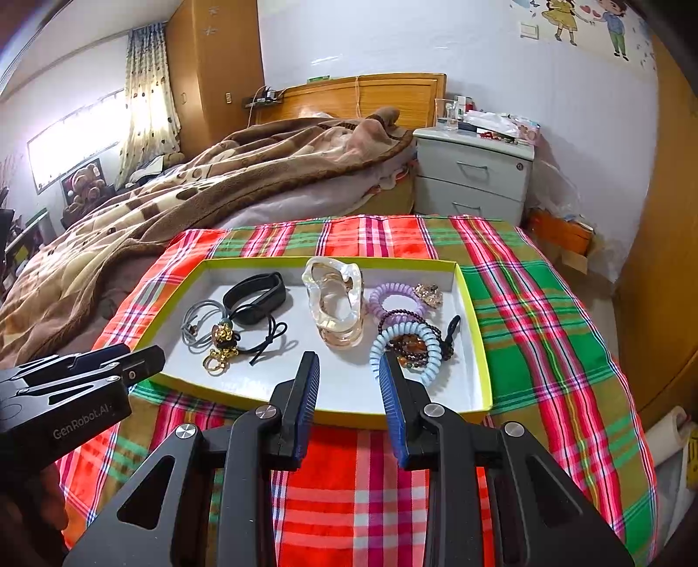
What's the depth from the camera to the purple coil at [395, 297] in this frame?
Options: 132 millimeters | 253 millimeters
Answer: 253 millimeters
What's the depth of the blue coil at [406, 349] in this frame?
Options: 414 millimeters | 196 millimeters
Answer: 196 millimeters
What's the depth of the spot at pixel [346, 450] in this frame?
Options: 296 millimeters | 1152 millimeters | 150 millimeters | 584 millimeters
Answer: 150 millimeters
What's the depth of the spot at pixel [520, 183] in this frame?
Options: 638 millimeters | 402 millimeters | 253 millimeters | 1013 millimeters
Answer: 638 millimeters
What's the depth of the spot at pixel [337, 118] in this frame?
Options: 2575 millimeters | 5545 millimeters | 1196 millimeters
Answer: 1196 millimeters
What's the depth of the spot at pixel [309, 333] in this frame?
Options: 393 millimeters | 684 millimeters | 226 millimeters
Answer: 226 millimeters
